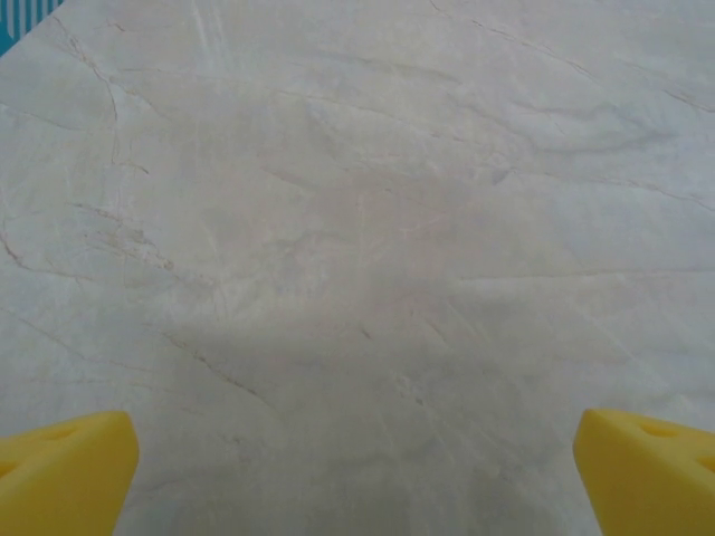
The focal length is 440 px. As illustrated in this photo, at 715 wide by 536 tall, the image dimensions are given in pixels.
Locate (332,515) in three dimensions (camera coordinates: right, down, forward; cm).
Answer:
(-0.5, 6.9, 12.2)

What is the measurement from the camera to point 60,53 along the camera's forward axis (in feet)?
0.75

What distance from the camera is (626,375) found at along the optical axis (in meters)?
0.14

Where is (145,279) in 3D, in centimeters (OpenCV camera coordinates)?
(-7.5, 0.4, 15.9)

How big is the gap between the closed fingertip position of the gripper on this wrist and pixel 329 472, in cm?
4.2

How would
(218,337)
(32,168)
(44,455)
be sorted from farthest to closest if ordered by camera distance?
(32,168)
(218,337)
(44,455)

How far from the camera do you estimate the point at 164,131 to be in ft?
0.65

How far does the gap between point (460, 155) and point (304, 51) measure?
103 mm

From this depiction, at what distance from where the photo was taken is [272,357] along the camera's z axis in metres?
0.14

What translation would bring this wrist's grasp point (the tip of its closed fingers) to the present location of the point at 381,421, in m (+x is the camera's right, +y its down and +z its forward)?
(0.008, 0.011, 0.041)

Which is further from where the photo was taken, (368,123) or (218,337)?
(368,123)

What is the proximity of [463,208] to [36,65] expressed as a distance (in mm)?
226

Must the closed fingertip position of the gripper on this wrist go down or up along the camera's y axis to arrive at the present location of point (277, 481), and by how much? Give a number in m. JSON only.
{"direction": "down", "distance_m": 0.026}

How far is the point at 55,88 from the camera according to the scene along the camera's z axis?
21.3 cm

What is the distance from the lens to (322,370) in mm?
142

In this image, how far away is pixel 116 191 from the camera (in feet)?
0.59

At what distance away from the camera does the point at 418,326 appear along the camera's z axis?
14.9 centimetres

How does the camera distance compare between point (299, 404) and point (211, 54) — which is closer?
point (299, 404)

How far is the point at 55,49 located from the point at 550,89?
254 mm

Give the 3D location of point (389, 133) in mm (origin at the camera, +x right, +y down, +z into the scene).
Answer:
(17, -61, 195)

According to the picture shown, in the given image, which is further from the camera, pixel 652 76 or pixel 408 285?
pixel 652 76

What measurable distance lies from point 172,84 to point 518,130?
0.17 m

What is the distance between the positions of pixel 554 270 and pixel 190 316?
13.1cm

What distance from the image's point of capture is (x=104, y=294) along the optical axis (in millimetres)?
156

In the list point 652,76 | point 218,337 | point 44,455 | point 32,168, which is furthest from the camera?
point 652,76

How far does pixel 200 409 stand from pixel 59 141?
14.4cm

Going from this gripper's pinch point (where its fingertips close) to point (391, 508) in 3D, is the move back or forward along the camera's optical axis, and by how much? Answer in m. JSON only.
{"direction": "forward", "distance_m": 0.029}
